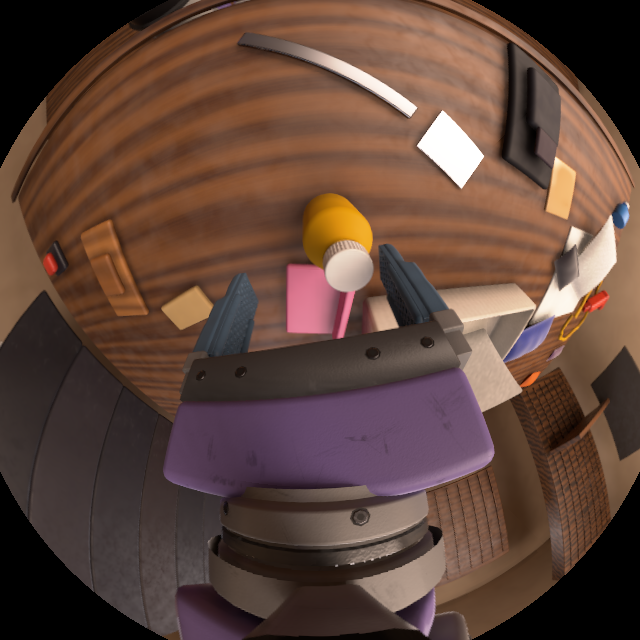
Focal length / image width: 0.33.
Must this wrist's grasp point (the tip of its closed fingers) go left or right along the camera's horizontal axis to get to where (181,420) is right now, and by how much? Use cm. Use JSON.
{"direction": "left", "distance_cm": 4.1}

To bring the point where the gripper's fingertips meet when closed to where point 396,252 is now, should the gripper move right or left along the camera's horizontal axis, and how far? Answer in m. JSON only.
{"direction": "right", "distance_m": 0.052}

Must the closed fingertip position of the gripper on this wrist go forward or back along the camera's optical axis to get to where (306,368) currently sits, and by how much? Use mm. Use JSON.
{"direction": "back", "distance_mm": 87}

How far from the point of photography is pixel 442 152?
17.4 centimetres

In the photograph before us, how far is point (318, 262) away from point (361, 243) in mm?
41

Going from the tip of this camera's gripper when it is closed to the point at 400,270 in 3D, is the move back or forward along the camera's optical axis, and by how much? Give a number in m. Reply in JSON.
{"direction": "back", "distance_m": 0.042}

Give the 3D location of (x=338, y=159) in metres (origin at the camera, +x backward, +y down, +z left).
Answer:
(-0.193, -0.181, -0.021)

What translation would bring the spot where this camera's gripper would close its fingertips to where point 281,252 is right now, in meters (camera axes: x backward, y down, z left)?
(-0.121, -0.057, 0.047)

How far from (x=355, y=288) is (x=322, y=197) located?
0.123m

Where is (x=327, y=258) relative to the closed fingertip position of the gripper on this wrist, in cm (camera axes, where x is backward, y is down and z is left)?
(1.3, -0.8, -0.9)

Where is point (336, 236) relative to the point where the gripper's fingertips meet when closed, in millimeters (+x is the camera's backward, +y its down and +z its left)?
(-1, -29, -17)

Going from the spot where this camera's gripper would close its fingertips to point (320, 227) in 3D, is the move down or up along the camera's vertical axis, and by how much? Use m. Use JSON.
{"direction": "up", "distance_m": 0.040}

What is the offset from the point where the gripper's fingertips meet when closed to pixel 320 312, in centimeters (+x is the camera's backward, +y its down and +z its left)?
(-18.4, 2.1, -0.5)

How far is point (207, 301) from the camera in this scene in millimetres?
303

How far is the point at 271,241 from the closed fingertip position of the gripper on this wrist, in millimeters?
142

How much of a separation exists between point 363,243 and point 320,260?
38 mm

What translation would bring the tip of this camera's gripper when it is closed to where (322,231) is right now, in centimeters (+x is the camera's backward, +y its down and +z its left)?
(-0.8, -3.6, -0.6)

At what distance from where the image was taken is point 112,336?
0.351 metres

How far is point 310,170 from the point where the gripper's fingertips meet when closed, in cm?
14.6

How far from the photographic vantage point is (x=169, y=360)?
0.416m
